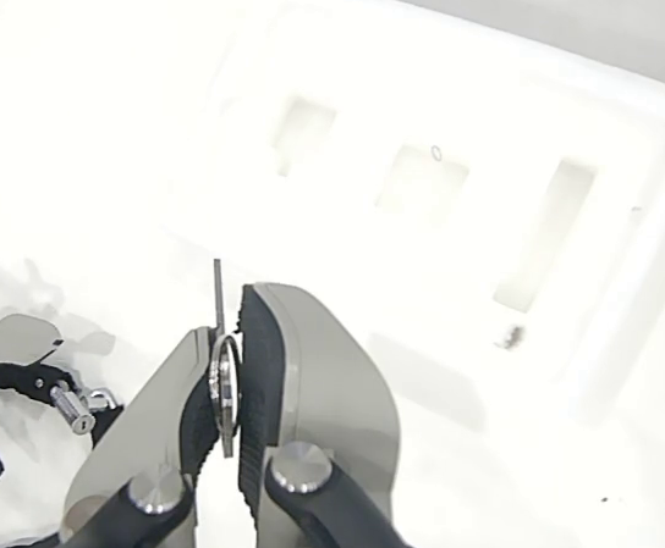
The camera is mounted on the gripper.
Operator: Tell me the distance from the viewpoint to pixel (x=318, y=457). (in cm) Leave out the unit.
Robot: 8.5
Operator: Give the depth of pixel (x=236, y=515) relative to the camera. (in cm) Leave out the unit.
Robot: 42.4
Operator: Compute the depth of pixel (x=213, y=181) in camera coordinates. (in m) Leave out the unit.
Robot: 0.418
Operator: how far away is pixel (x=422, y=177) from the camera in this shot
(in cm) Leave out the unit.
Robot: 40.3
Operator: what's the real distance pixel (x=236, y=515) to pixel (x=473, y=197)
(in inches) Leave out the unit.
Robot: 11.2
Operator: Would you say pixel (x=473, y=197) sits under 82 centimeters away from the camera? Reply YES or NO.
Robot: YES.
